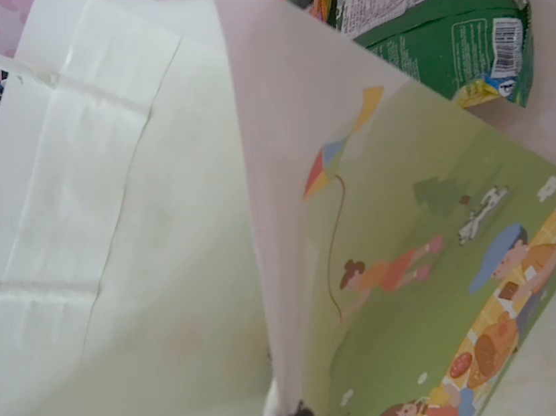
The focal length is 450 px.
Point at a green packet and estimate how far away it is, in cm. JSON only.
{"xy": [437, 15], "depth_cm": 30.1}
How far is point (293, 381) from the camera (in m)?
0.087
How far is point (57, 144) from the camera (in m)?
0.171
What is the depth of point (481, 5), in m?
0.289
